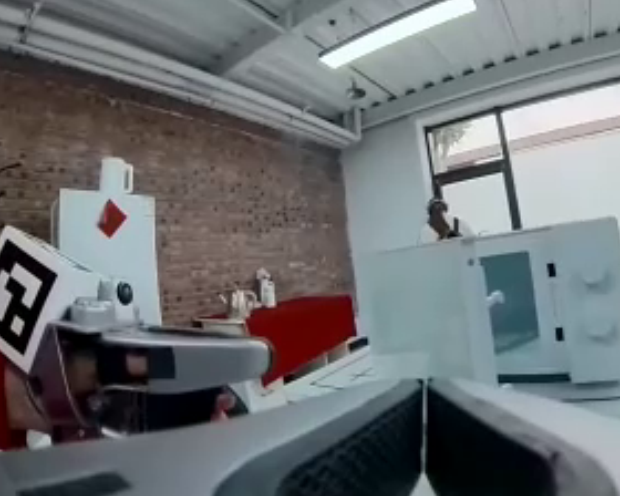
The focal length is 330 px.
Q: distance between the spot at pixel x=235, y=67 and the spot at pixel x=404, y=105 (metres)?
Close to 1.92 meters.
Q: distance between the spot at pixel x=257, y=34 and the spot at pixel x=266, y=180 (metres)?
Close to 1.40 meters.
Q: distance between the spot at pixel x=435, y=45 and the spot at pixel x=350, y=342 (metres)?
Close to 3.02 meters.
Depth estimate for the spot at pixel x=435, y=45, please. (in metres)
Its depth is about 2.54 meters.
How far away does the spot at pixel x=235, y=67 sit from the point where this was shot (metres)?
About 2.62 meters.
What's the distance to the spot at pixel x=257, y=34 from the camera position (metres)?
The camera is 2.40 meters from the spot at pixel x=257, y=34.
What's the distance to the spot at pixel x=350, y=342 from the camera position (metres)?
The depth is 3.43 meters.
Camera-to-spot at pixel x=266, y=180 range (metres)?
3.42 meters or so.
